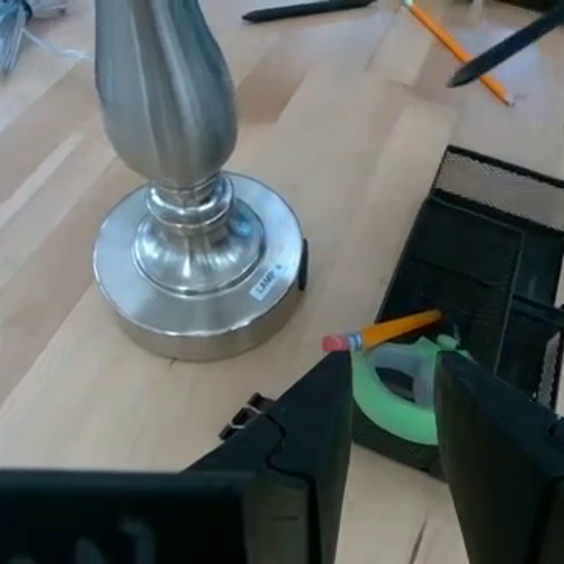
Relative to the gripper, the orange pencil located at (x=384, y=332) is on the right.
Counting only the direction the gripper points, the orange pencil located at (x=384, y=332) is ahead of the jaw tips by 0.104 m.
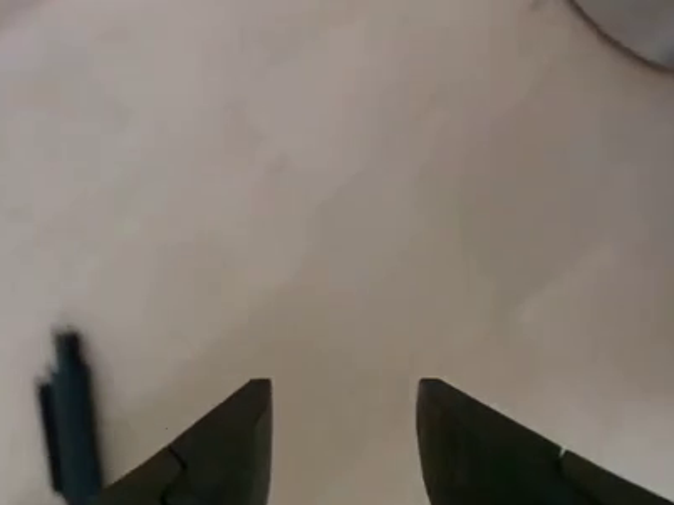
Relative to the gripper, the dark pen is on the left.
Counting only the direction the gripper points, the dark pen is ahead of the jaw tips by 0.021 m.
